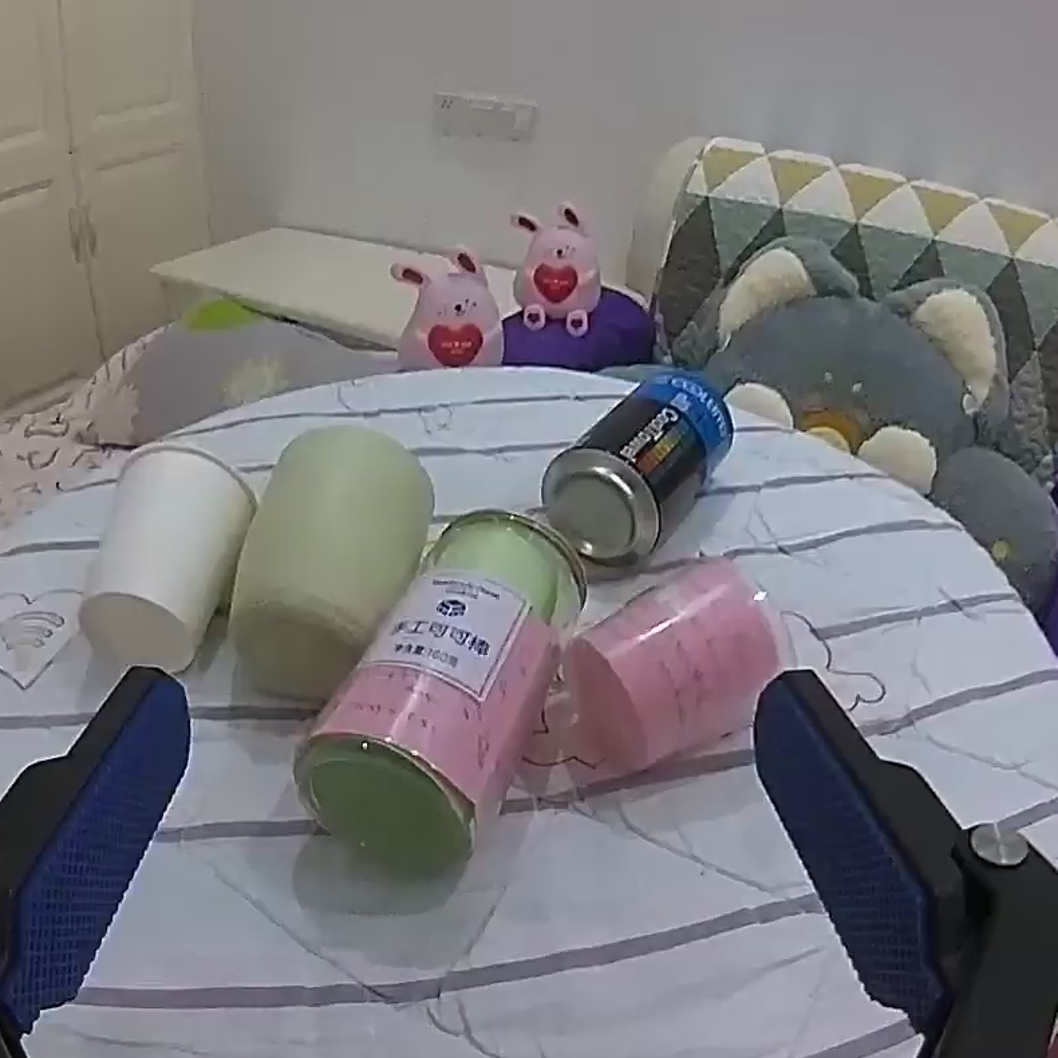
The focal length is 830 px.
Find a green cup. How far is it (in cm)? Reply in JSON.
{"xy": [332, 551], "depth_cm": 32.3}
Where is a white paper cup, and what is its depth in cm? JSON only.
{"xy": [184, 508], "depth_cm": 34.9}
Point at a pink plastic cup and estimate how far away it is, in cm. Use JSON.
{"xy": [674, 671], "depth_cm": 27.0}
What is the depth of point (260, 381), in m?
1.264
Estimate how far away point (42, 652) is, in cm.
34.0
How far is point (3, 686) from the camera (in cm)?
32.2
